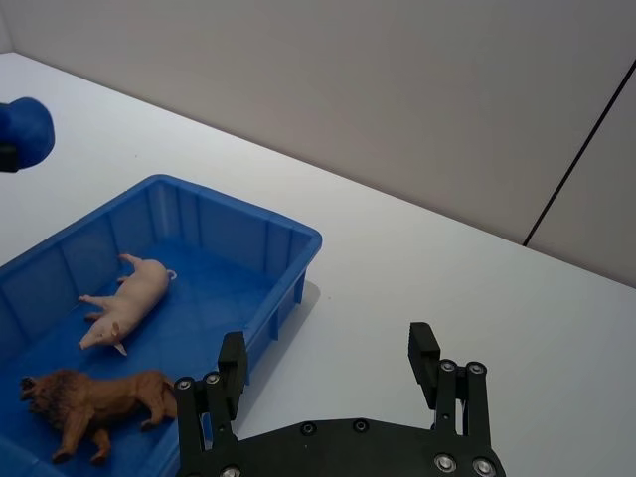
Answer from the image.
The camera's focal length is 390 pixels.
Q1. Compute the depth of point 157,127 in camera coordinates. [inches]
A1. I'd estimate 23 in.

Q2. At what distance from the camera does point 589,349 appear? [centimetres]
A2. Looks like 37 cm.

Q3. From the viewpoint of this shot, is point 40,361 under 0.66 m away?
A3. Yes

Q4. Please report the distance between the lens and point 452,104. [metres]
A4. Around 0.45 m.

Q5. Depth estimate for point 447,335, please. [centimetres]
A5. That's 36 cm.

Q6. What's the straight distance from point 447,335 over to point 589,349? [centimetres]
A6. The distance is about 14 cm.

